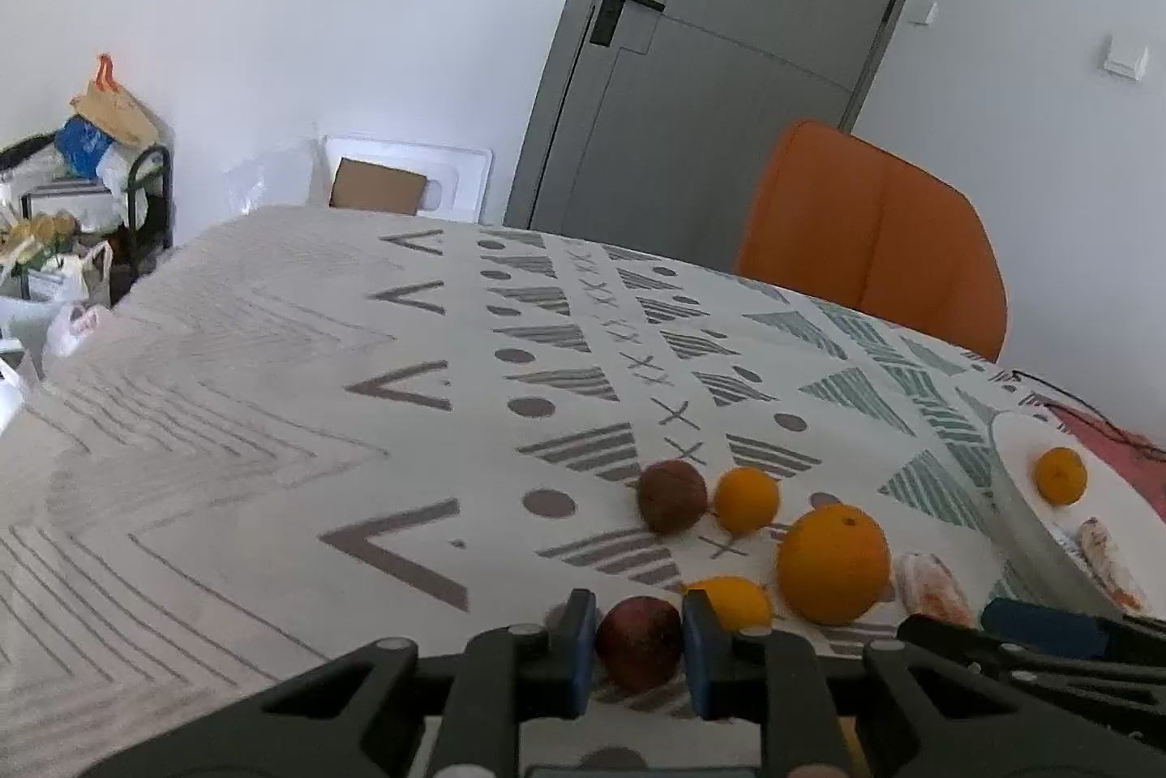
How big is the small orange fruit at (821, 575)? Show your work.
Physical size ≈ 4.1 cm
Edge pixels: (790, 607), (875, 522)
Apparent size = √((875 − 790)² + (607 − 522)²) = 120 px
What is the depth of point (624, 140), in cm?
142.4
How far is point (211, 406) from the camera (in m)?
0.179
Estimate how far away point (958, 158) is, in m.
1.134
